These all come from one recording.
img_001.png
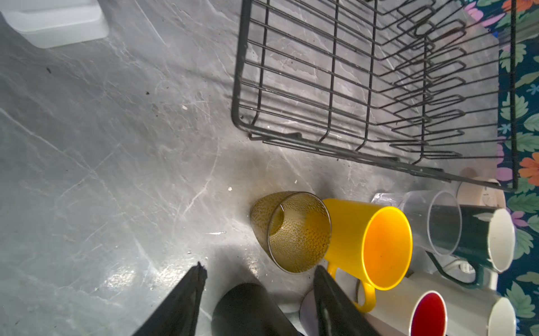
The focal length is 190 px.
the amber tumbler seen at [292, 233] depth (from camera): 23.9 cm
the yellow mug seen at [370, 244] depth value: 24.9 cm
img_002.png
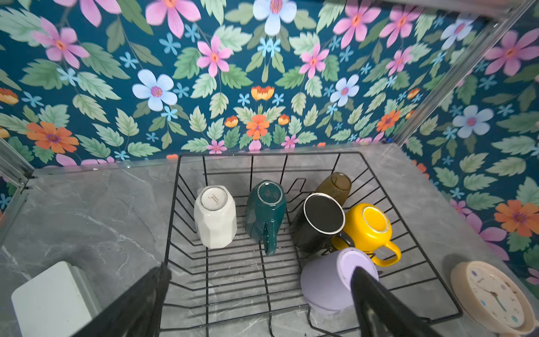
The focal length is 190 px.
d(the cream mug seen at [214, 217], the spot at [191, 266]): 14.4 cm
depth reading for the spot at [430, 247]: 48.1 cm
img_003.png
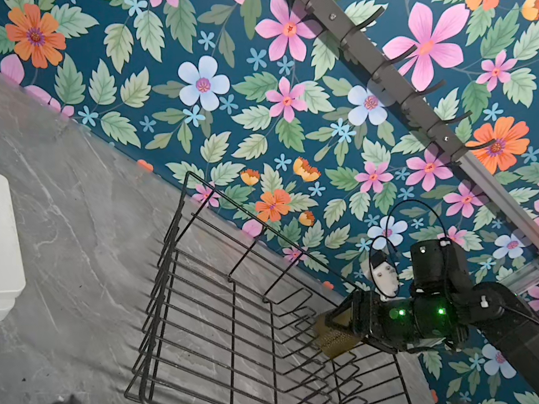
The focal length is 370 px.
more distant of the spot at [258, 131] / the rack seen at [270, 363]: The spot at [258, 131]
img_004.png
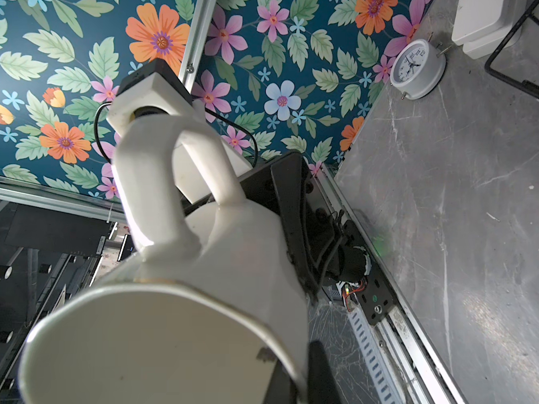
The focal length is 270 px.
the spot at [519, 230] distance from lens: 28.9 cm
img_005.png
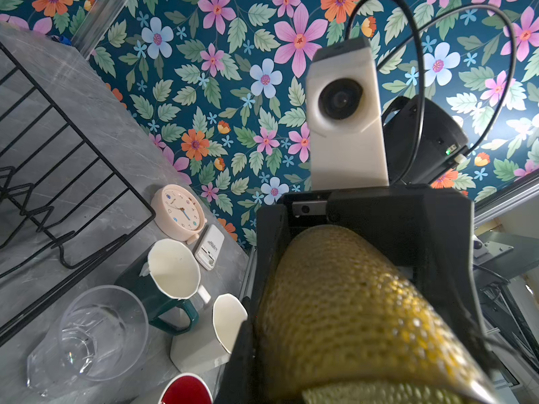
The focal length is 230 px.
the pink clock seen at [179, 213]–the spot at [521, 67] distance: 85.8 cm
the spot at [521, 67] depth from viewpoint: 56.0 cm
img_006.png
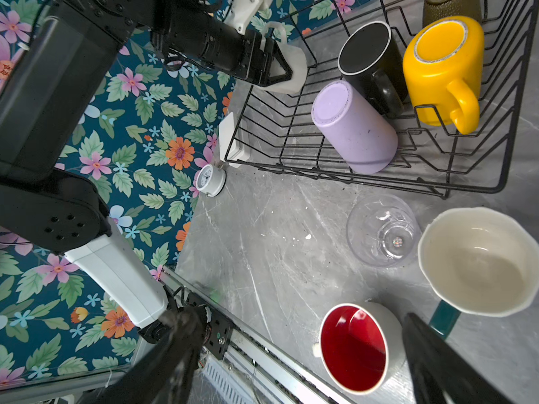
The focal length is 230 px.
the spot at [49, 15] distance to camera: 24.2 cm
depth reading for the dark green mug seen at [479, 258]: 24.4 cm
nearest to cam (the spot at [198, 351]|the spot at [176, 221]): The spot at [198, 351]
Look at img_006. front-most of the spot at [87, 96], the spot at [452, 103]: The spot at [452, 103]
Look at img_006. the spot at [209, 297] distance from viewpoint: 60.0 cm
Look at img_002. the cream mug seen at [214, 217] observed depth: 31.1 cm
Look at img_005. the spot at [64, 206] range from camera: 33.0 cm
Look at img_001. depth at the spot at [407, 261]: 20.8 cm
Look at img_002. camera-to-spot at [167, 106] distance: 45.3 cm
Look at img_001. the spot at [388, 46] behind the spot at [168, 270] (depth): 14.9 cm
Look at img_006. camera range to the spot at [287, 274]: 44.3 cm
